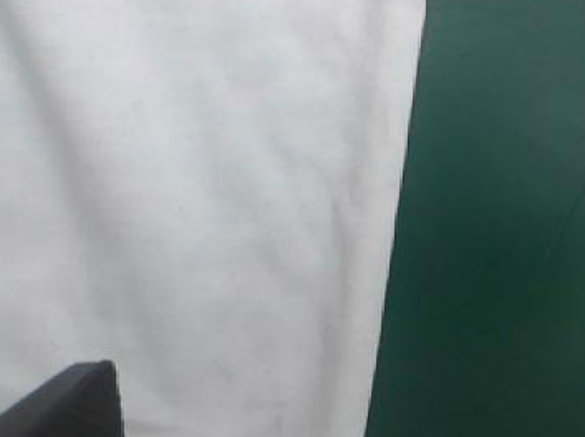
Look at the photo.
The remaining forward travel before the fingers are even with the white fabric seen at (126, 60) is 11 cm.
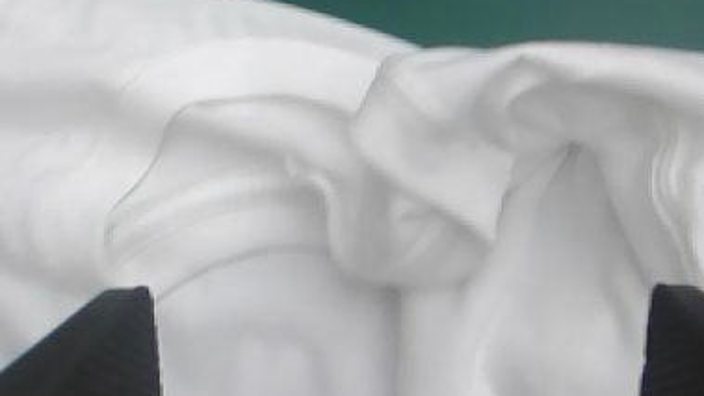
The remaining forward travel before the fingers are even with the white fabric seen at (400, 250) is 16 cm.
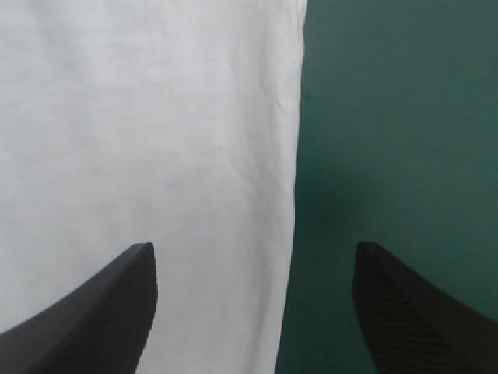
The remaining forward travel before the fingers are even with the white fabric seen at (149, 112) is 7 cm.
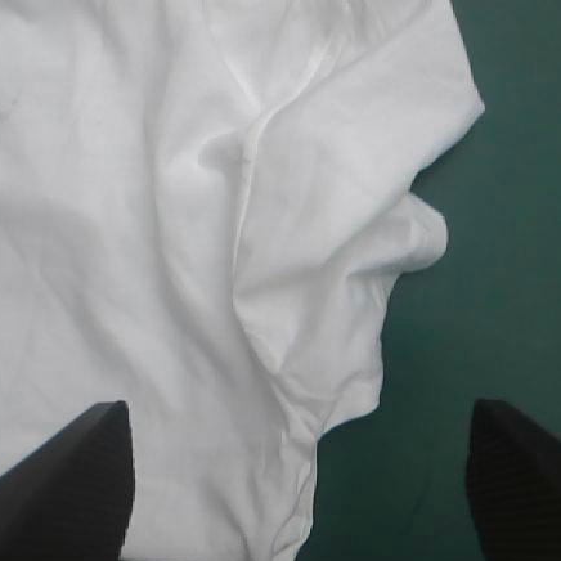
The remaining forward travel before the fingers are even with the white fabric seen at (144, 202) is 19 cm.
